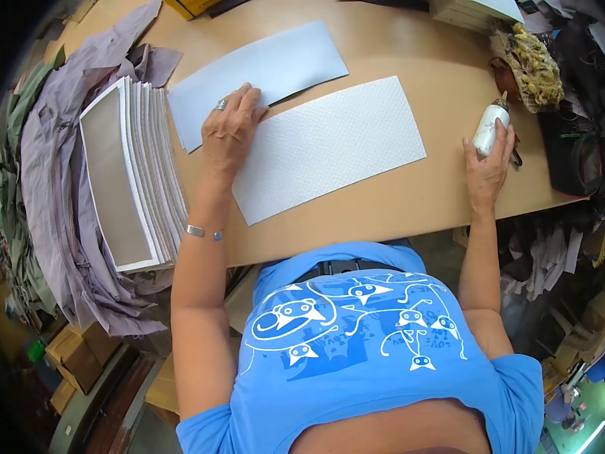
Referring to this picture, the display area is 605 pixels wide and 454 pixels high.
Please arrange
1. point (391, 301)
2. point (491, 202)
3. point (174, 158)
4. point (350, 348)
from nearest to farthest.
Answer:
point (350, 348), point (391, 301), point (491, 202), point (174, 158)

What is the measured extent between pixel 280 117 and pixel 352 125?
0.098 meters

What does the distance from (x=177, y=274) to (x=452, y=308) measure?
0.326m

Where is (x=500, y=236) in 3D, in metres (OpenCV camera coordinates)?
(0.775, 0.026, 0.664)

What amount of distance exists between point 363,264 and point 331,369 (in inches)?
6.24

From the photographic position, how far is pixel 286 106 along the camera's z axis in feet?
0.945

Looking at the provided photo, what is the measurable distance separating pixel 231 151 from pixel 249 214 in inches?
4.34

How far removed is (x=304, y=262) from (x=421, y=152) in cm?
23.2

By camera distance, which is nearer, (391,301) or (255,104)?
(391,301)

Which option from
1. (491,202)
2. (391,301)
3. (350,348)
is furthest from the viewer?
(491,202)

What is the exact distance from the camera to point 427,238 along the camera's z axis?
1.133 metres

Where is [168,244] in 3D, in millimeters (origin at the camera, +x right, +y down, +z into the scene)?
(-198, 23, 299)

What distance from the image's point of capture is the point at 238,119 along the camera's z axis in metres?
0.240

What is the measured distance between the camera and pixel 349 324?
0.611ft

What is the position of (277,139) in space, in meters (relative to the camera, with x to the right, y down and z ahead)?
(-0.037, -0.121, 0.305)

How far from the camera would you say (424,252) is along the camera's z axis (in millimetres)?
1148

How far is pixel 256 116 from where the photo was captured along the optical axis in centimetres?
27.7

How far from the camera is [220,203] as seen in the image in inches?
10.71

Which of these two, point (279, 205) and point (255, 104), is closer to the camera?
point (255, 104)

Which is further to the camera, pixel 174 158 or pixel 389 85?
pixel 174 158

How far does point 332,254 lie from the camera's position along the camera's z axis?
0.990 ft

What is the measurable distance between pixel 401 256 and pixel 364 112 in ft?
0.714

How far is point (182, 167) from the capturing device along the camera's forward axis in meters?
0.335
